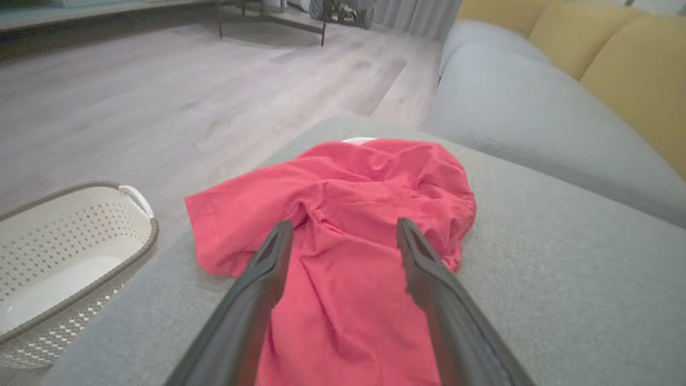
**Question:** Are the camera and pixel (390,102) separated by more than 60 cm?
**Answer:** yes

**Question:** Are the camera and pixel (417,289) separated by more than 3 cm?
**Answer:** yes

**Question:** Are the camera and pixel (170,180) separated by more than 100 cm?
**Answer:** no

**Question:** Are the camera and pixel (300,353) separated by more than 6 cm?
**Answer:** yes

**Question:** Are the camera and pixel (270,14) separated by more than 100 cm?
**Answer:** yes

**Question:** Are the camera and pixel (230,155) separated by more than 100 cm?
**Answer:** no

